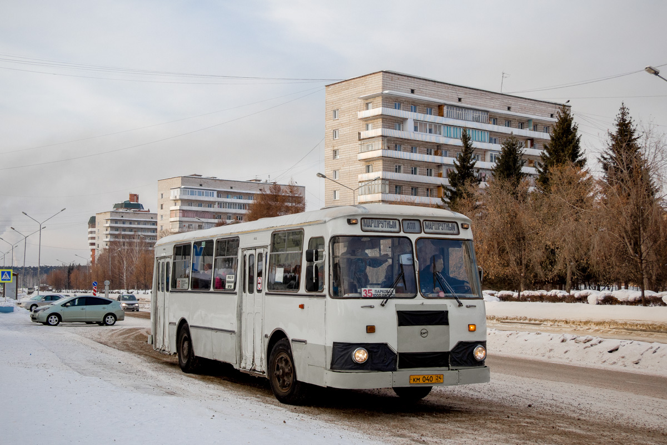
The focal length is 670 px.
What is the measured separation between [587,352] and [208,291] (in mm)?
10568

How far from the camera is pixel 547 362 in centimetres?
1716

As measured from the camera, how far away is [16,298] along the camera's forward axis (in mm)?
77812

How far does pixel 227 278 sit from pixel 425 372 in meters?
5.02

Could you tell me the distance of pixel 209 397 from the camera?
10227 mm

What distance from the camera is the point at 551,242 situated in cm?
4209

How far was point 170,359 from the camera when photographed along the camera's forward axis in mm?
17297

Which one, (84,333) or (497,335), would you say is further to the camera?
(84,333)

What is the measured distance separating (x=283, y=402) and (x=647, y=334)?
19.8m

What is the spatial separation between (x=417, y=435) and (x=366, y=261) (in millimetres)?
2465

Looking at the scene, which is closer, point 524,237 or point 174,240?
point 174,240

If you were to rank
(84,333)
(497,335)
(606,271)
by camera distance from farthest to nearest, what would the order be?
1. (606,271)
2. (84,333)
3. (497,335)

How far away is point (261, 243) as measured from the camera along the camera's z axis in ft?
38.3

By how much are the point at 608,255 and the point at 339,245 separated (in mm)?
26764

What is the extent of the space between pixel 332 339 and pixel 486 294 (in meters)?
37.7

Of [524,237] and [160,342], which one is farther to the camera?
[524,237]

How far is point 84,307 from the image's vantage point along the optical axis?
33.2 metres

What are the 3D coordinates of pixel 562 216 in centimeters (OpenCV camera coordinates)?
(1393, -39, 4059)

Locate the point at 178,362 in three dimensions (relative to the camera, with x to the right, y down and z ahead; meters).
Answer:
(-3.56, 3.23, 15.37)

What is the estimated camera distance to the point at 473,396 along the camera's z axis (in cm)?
1105

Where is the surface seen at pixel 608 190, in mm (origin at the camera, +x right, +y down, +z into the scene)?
(14043, -1630, 34062)

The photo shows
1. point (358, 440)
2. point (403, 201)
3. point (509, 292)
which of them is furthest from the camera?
point (403, 201)

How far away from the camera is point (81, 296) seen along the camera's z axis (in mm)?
33344
